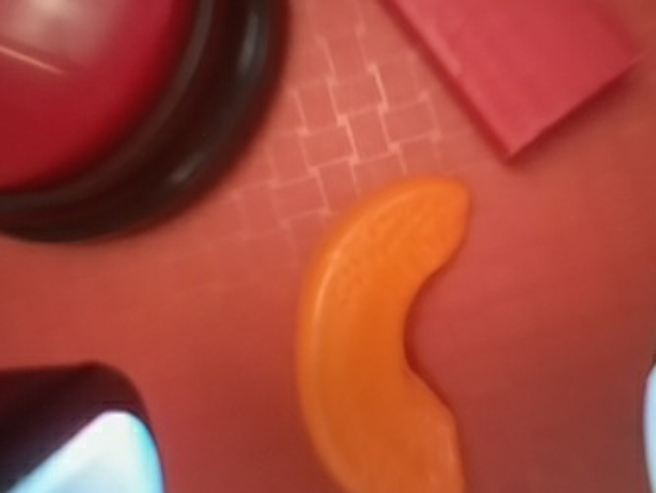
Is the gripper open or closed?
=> The gripper appears to be open, with what look like its fingertips apart at the left and right edges.
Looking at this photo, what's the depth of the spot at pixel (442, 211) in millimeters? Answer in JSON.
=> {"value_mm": 119}
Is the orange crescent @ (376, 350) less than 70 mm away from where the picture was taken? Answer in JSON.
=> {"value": false}
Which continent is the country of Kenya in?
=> Kenya is in Africa.
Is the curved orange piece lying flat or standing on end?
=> It is lying flat on the reddish surface.
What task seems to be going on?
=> The gripper seems to be positioned over a curved orange object, perhaps to pick it up.
